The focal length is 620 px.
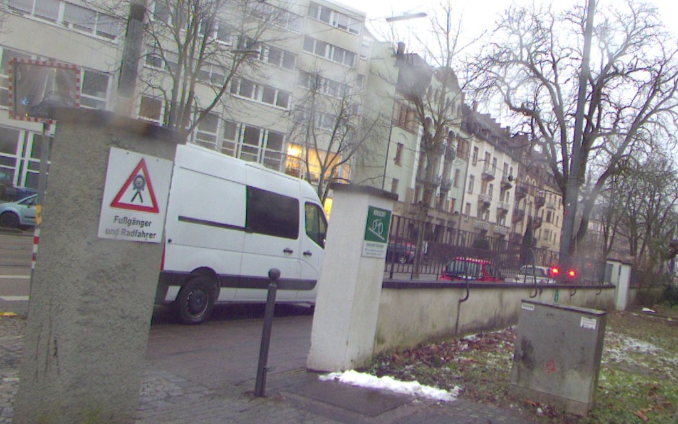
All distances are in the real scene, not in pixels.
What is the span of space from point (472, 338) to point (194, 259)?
13.7 feet

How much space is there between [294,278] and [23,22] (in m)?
28.9

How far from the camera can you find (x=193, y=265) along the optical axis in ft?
28.5

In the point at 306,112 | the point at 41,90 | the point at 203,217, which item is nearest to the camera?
the point at 41,90

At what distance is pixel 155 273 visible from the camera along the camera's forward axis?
414 centimetres

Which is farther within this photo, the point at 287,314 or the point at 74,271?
the point at 287,314

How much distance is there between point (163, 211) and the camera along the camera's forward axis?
13.6 ft

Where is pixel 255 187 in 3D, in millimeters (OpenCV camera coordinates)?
(-1266, -356, 9976)

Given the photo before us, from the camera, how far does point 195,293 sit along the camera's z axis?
903 cm

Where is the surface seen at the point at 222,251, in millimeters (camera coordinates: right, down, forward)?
(-1663, 561, 9277)

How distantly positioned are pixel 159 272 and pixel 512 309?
321 inches

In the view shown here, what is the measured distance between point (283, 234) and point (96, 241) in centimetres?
676

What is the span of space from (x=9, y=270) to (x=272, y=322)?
5618 mm

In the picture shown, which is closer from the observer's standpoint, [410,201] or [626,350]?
[626,350]

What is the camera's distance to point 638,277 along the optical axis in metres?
24.4

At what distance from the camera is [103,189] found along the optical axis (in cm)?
380

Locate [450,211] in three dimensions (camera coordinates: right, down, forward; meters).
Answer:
(13.61, -0.11, 73.57)

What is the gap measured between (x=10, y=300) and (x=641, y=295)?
23.1m

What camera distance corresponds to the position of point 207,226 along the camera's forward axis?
8956 millimetres

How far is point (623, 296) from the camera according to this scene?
2412 cm

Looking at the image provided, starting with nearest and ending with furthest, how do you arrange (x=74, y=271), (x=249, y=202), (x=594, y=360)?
1. (x=74, y=271)
2. (x=594, y=360)
3. (x=249, y=202)

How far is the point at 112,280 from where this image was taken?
3900mm

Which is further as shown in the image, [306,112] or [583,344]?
[306,112]
